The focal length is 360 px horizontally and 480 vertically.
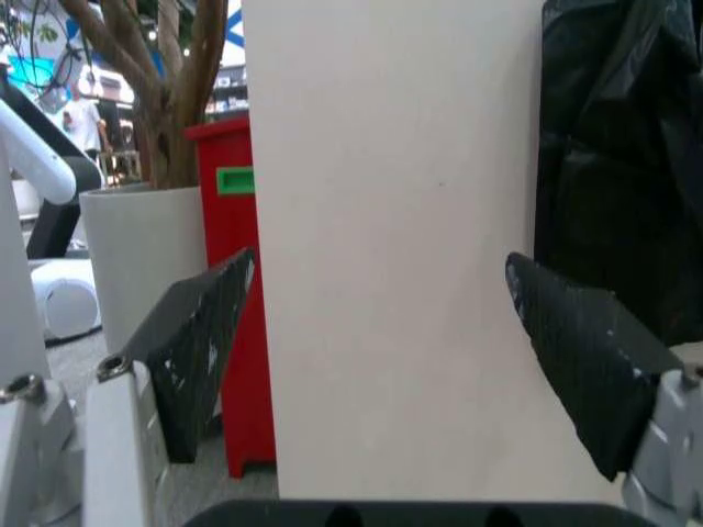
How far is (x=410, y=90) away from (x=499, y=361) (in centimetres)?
32.6

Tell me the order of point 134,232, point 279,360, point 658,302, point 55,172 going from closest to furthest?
1. point 658,302
2. point 279,360
3. point 134,232
4. point 55,172

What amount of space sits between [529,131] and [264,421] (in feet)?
2.181

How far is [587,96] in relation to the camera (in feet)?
1.372

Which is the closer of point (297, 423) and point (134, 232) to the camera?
point (297, 423)

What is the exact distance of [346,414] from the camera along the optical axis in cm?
59.2

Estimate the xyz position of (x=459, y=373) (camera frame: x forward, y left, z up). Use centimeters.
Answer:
(55.2, -17.0, -12.4)

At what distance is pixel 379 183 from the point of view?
0.517 meters

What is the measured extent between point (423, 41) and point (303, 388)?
0.432 metres

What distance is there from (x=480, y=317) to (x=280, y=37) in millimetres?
418

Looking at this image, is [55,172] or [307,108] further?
[55,172]

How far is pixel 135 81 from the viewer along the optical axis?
860mm

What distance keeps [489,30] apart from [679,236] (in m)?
0.297

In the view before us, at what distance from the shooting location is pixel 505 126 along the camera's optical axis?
479 millimetres

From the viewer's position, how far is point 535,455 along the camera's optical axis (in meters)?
0.558

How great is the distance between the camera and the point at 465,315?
0.534 metres

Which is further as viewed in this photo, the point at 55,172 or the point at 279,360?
the point at 55,172

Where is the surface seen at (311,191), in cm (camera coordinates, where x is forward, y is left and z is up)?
(53.3, 5.7, 8.4)

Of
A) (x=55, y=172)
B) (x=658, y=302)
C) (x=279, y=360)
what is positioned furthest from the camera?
(x=55, y=172)

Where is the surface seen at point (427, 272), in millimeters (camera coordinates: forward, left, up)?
(531, -116, -7)

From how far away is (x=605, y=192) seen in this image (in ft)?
1.417

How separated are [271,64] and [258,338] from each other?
1.384 ft

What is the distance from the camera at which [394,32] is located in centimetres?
47.6
